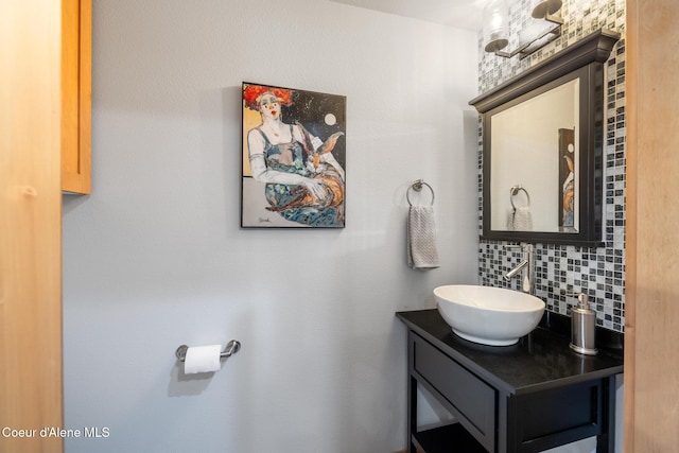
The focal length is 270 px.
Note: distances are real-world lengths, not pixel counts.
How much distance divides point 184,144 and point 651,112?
140 centimetres

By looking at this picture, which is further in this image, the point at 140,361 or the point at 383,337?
the point at 383,337

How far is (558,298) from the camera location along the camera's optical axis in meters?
1.18

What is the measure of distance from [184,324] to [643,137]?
1509 millimetres

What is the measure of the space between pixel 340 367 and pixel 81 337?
1101 mm

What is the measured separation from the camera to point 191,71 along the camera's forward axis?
118 centimetres

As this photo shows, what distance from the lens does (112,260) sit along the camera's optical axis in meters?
1.12

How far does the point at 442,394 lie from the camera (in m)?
1.10

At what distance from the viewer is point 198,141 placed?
3.90ft

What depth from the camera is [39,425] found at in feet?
1.55

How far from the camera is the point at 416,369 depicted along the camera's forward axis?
131cm

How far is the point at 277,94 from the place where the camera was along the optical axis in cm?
124

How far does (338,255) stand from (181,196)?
745 millimetres

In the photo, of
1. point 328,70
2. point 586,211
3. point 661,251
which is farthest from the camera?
point 328,70

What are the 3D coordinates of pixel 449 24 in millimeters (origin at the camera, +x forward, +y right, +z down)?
(1493, 599, -1099)

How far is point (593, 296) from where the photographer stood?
1041 mm

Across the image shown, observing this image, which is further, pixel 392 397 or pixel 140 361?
pixel 392 397

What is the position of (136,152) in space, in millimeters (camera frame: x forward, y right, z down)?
(1129, -838, -306)

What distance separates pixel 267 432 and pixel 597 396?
4.30 feet

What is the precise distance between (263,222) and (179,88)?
667 millimetres

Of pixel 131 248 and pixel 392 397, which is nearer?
pixel 131 248

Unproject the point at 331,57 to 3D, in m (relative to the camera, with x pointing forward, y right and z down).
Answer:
(1.34, -0.04, -0.83)

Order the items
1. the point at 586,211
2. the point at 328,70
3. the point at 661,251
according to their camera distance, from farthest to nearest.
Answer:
the point at 328,70 → the point at 586,211 → the point at 661,251
